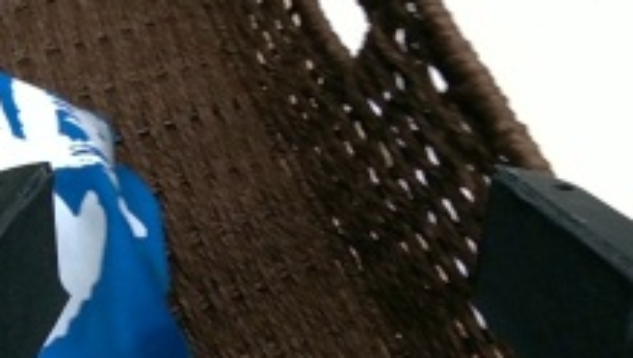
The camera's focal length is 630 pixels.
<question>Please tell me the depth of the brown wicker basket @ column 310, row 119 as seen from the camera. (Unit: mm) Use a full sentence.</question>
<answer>From the lens, the brown wicker basket @ column 310, row 119 is about 238 millimetres away.</answer>
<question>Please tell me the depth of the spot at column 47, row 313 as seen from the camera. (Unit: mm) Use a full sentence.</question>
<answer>From the lens, the spot at column 47, row 313 is about 95 millimetres away.</answer>
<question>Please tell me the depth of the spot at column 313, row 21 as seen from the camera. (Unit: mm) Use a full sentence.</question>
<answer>From the lens, the spot at column 313, row 21 is about 216 millimetres away.</answer>
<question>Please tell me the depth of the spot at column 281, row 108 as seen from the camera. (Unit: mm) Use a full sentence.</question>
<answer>From the lens, the spot at column 281, row 108 is about 253 millimetres away.</answer>
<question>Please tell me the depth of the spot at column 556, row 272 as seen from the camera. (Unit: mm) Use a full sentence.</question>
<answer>From the lens, the spot at column 556, row 272 is about 91 millimetres away.</answer>
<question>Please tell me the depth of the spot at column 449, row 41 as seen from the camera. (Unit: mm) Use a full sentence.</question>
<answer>From the lens, the spot at column 449, row 41 is about 157 millimetres away.</answer>
